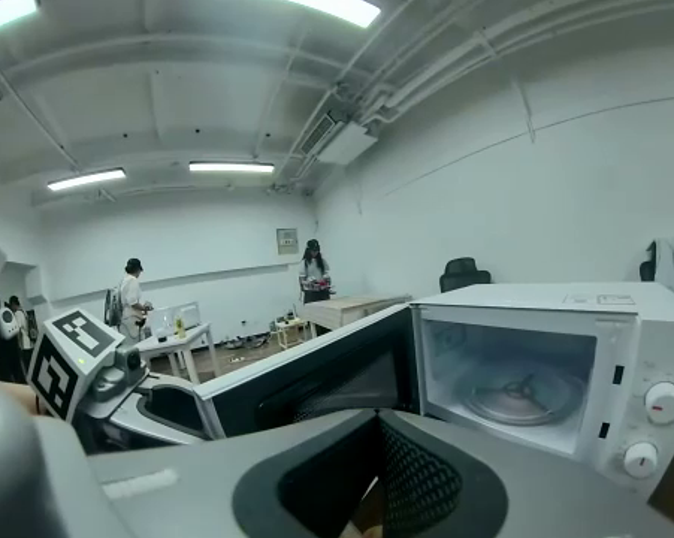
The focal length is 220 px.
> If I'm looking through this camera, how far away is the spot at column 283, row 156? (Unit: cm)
approximately 375.7 centimetres
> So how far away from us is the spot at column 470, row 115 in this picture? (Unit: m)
approximately 1.831 metres
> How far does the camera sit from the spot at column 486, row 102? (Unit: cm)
approximately 164.8 centimetres
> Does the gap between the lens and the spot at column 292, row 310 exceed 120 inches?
yes
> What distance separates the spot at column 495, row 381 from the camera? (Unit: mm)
approximately 365 millimetres
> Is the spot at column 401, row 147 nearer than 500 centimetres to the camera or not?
yes
